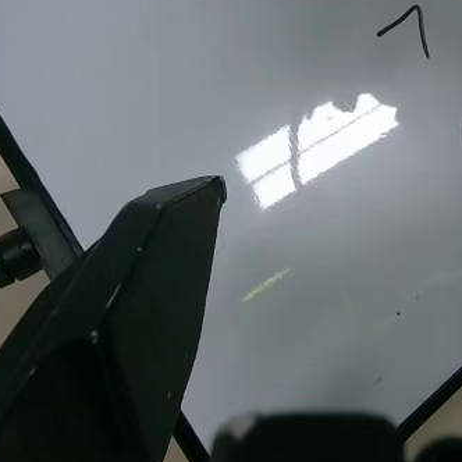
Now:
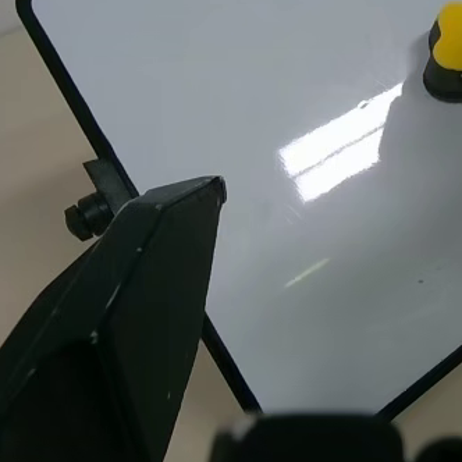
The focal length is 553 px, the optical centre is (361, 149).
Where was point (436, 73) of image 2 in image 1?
moved
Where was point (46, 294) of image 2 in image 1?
on the gripper
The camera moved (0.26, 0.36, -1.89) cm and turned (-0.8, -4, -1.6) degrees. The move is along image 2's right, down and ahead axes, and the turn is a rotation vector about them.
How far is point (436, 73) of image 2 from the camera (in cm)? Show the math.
Match in image 1: it moved, so can't triangulate
Estimated depth ≈ 21.1 cm
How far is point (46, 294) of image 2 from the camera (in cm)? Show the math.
Match in image 1: it moves with the camera, so can't triangulate
Estimated depth ≈ 6.4 cm
